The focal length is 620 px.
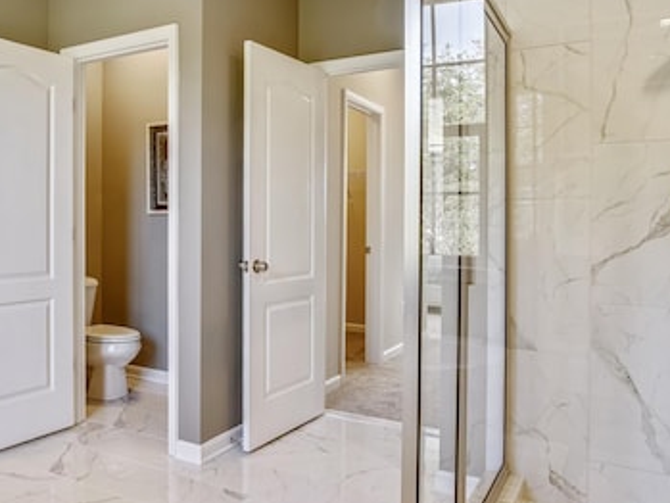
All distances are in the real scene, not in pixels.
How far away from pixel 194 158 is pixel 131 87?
6.33ft

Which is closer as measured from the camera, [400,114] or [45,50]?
[45,50]

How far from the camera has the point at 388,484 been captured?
2.74 m

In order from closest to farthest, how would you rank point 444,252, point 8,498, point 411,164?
point 411,164 < point 444,252 < point 8,498

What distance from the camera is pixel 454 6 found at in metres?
1.75

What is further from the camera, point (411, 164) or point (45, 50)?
point (45, 50)

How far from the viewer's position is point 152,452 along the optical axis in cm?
295

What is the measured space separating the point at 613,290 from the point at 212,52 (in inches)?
79.1

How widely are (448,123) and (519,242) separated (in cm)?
99

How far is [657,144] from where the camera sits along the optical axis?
237cm

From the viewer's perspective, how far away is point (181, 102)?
2.92 metres

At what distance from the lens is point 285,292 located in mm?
3260

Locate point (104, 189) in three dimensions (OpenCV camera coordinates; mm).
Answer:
(-1757, -474, 4543)

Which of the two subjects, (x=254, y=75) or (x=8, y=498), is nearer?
(x=8, y=498)

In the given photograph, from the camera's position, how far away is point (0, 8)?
3034mm

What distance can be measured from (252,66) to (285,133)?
40 cm

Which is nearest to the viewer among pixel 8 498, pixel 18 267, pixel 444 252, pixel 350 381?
pixel 444 252

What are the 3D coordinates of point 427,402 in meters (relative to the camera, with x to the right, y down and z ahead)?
(0.22, 0.37, 1.55)

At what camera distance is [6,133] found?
2832mm

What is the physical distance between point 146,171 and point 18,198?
4.94 feet

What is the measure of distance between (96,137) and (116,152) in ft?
0.68

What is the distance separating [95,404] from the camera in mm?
3705

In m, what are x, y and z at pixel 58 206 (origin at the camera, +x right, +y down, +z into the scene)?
(-1.45, -0.24, 3.09)
